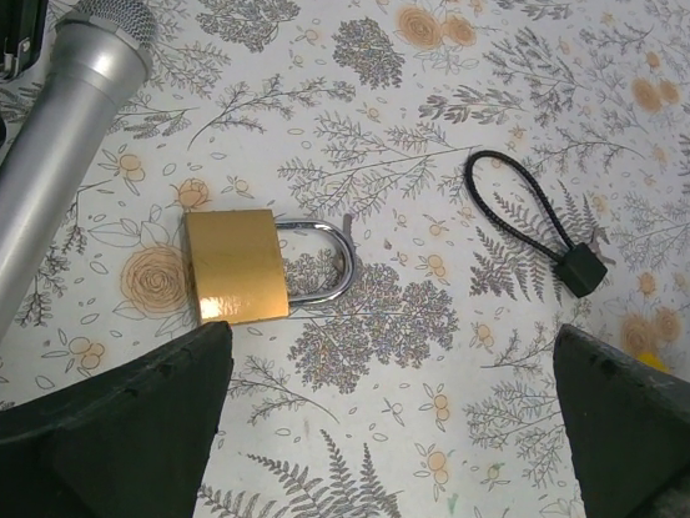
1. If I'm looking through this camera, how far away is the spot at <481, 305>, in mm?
377
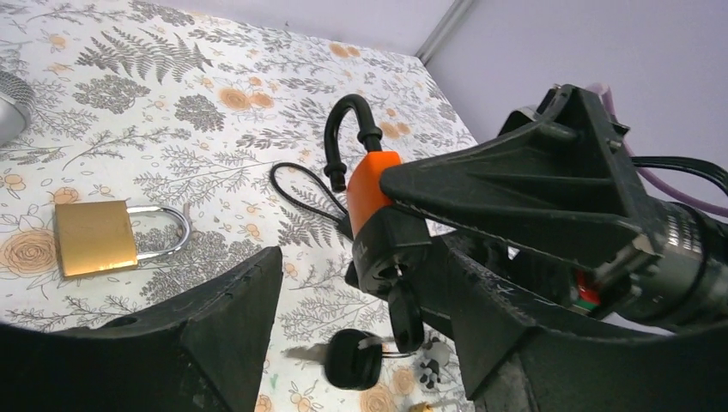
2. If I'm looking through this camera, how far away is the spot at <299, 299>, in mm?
383
